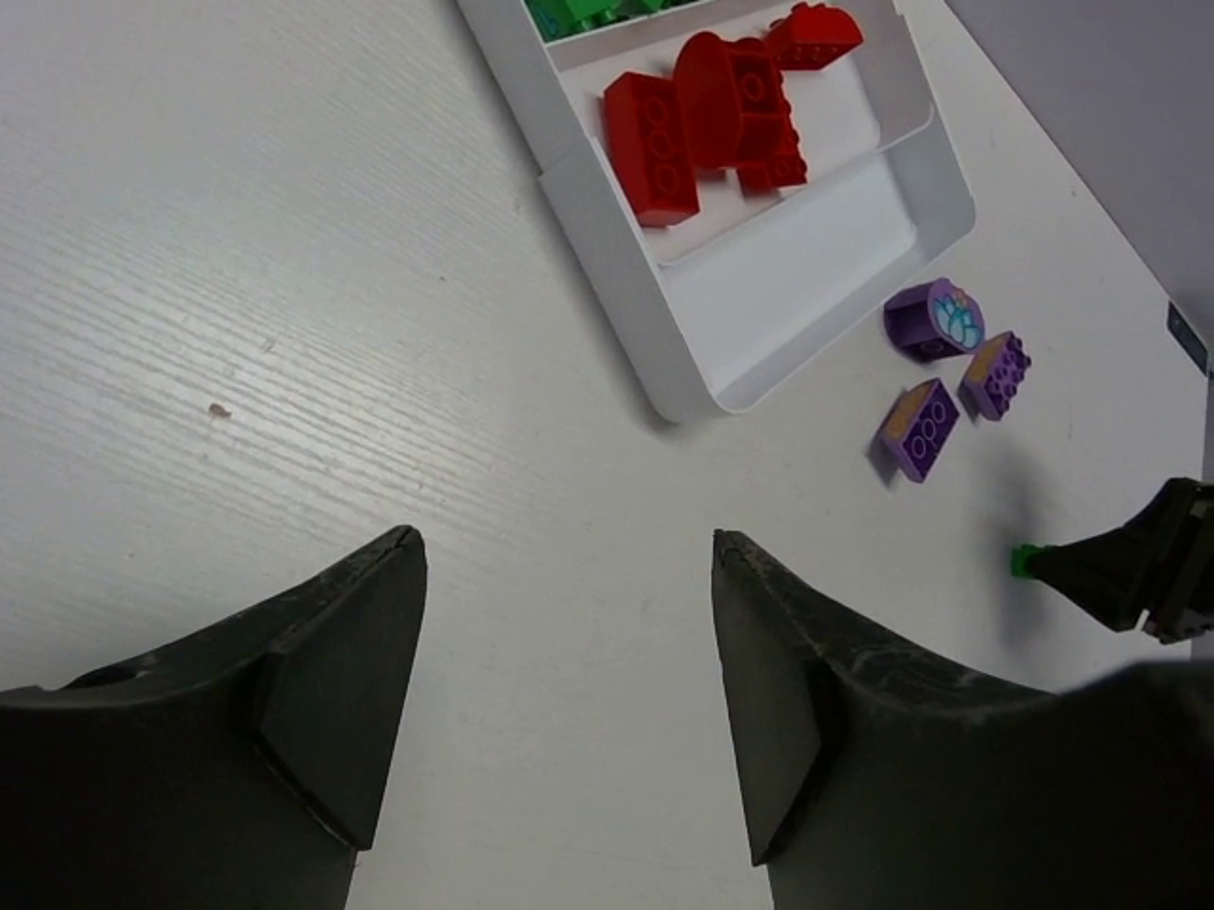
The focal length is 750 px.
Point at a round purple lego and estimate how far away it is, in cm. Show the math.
Position in the image: (936, 315)
Opposite edges: (887, 330), (980, 311)
Apparent span = √((980 − 887)² + (330 − 311)²) = 95 px
Physical span ≈ 6.2 cm
Depth = focal length × physical span ÷ apparent span = 750 × 6.2 ÷ 95 = 48.9 cm
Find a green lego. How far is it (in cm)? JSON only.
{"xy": [1025, 558], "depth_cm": 53.4}
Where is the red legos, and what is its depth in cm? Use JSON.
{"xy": [710, 116], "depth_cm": 35.6}
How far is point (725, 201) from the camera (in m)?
0.39
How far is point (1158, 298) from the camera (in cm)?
72.5
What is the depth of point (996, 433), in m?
0.54
